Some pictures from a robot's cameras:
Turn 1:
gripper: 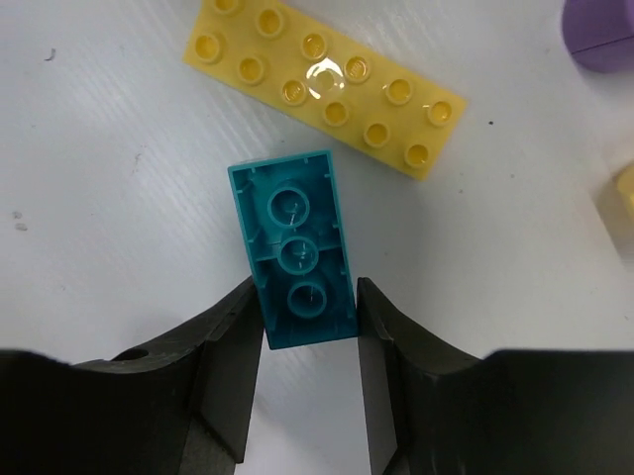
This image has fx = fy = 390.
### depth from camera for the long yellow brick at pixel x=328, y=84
It's about 13.4 cm away.

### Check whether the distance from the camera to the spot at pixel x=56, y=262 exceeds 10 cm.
yes

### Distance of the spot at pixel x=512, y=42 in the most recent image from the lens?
About 13.7 cm.

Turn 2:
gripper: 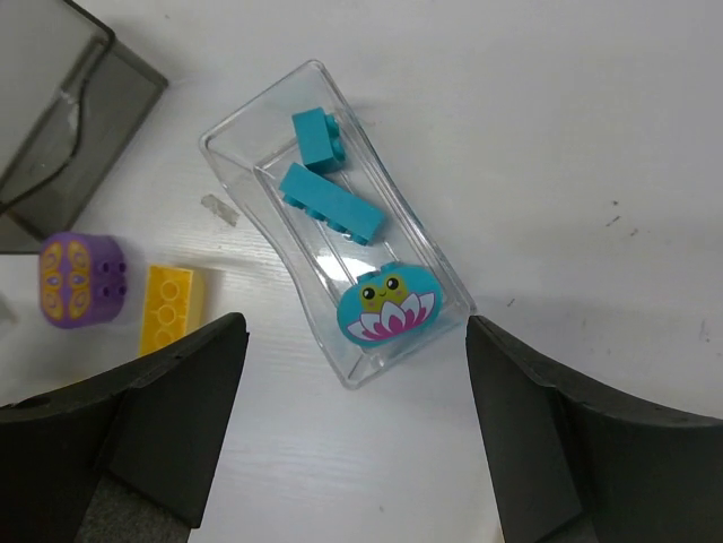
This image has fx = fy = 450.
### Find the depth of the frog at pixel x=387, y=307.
Roughly 25.8 cm.

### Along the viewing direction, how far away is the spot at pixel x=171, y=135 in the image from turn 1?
14.9 cm.

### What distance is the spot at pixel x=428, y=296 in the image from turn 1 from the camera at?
16.5 cm.

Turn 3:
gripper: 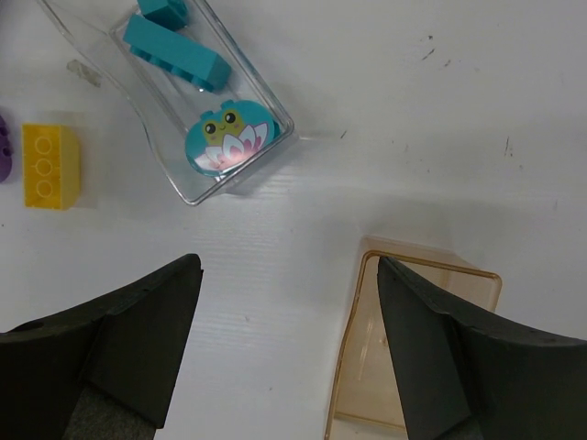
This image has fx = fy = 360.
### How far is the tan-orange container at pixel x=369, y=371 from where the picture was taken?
Around 28.1 cm.

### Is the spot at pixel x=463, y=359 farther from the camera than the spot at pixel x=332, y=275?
no

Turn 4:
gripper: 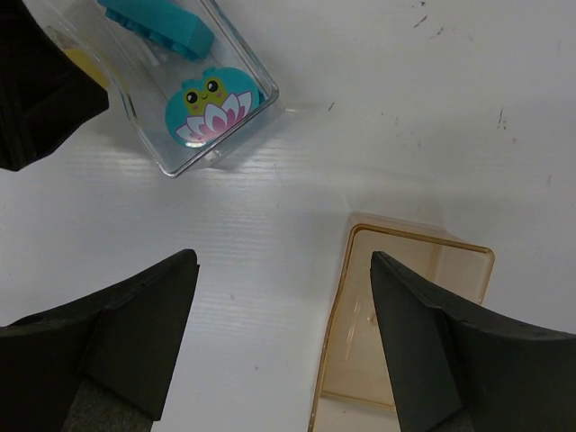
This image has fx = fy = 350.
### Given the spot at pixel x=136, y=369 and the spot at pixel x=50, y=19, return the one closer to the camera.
Looks like the spot at pixel x=136, y=369.

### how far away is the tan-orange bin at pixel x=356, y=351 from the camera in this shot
About 27.2 cm from the camera.

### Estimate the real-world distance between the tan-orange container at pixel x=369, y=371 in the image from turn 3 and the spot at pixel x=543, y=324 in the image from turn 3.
They're about 13.5 cm apart.

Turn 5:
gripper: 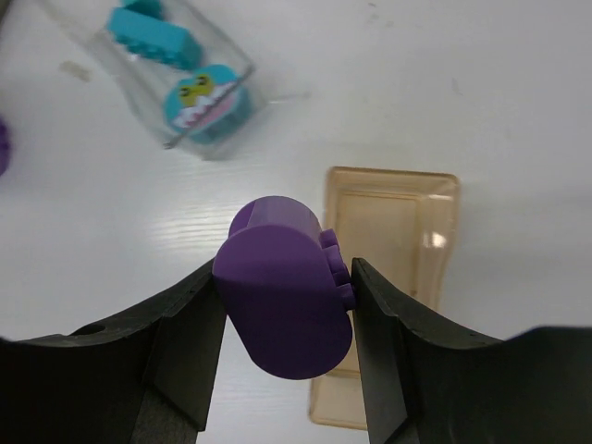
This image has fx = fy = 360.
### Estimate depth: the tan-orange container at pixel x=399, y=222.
I'd say 28.1 cm.

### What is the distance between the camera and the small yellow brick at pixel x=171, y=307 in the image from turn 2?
28.7 cm.

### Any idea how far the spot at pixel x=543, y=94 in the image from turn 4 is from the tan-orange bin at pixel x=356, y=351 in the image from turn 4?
Approximately 22.5 cm.

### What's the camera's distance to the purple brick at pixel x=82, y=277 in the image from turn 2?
Around 28.3 cm.

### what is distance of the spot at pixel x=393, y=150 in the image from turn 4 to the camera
24.9 cm.

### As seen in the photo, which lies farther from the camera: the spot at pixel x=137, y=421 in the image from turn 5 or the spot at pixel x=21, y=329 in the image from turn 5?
The farther one is the spot at pixel x=21, y=329 in the image from turn 5.

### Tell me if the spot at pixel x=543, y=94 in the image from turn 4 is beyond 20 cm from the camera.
yes

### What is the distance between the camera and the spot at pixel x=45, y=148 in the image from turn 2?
Maybe 31.9 cm.

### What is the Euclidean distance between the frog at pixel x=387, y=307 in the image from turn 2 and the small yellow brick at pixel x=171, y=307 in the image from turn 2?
~14.2 cm

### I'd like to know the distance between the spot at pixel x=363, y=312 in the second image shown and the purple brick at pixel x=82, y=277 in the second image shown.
Just about 18.5 cm.

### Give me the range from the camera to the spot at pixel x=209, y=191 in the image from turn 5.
Maybe 29.9 cm.

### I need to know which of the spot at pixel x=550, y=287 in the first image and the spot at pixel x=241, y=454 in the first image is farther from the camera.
The farther one is the spot at pixel x=550, y=287 in the first image.

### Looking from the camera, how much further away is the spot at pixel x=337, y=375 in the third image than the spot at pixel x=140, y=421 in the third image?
Something like 18.8 cm.

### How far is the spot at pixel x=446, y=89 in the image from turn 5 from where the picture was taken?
It's roughly 28.3 cm from the lens.

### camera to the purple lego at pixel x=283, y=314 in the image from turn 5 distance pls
Close to 12.4 cm.

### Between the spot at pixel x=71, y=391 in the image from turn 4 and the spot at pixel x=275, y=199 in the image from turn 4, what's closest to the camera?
That's the spot at pixel x=71, y=391 in the image from turn 4.

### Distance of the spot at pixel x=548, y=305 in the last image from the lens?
Maybe 27.0 cm.

